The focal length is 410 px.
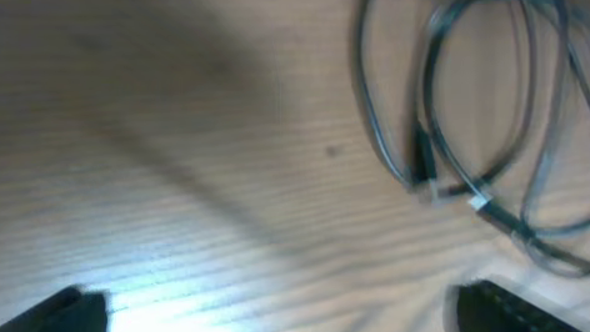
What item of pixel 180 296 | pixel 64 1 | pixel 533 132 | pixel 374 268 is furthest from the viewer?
pixel 533 132

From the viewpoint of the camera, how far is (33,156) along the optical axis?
144 millimetres

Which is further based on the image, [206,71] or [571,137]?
[571,137]

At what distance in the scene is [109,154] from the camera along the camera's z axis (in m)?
0.158

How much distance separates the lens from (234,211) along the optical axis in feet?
0.609

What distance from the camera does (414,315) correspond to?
0.800 feet

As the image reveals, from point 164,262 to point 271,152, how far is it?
0.226 feet

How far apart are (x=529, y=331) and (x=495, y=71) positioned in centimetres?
23.9

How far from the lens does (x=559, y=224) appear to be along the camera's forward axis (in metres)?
0.318

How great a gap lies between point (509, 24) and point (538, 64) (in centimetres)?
4.2

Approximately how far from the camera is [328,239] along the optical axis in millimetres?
212

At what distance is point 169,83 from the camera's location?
0.554 feet

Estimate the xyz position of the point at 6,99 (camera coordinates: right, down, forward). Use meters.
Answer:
(-0.104, -0.024, 0.139)

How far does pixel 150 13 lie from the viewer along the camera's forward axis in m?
0.164

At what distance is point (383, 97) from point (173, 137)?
0.120 m

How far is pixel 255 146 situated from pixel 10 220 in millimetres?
102

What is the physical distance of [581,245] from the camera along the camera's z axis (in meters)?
0.334

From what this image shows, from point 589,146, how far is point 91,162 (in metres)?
0.367

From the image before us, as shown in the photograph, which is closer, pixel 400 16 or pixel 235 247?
pixel 235 247

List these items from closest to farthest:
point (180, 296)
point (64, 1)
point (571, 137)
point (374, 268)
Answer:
1. point (64, 1)
2. point (180, 296)
3. point (374, 268)
4. point (571, 137)

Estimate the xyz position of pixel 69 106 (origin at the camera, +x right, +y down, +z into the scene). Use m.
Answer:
(-0.087, -0.023, 0.150)

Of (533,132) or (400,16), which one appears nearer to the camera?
(400,16)

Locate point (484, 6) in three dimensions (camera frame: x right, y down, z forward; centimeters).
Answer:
(12.6, -10.6, 27.1)
